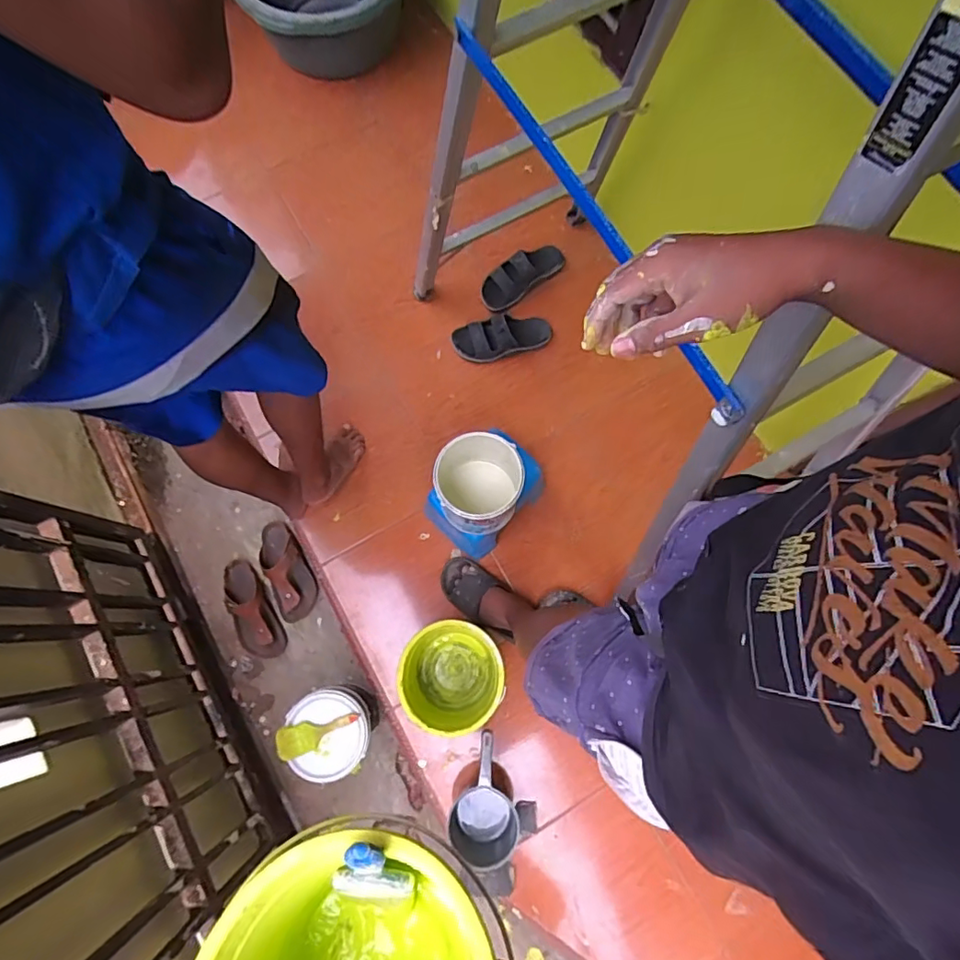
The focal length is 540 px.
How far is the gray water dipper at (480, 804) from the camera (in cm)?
122.3
